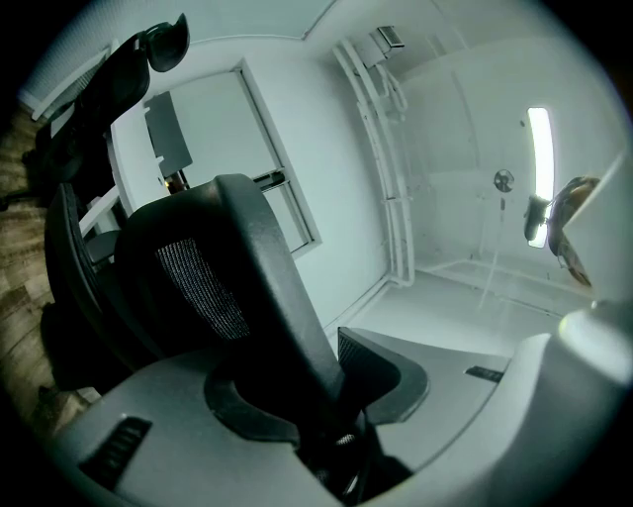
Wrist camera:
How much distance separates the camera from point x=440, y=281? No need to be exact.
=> 207 centimeters
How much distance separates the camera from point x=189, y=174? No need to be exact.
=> 92 centimeters
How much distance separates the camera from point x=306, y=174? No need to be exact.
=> 132 centimeters
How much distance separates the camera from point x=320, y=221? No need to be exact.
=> 149 centimeters
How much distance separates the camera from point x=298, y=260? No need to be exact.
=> 144 centimeters
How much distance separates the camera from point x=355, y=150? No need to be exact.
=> 156 centimeters
